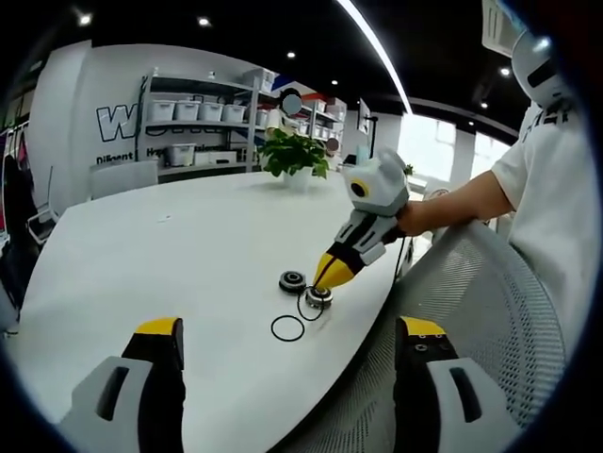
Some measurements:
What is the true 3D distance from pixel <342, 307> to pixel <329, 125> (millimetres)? 5083 mm
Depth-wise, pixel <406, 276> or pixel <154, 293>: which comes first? pixel <154, 293>
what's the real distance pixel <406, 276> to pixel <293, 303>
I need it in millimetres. 224 mm
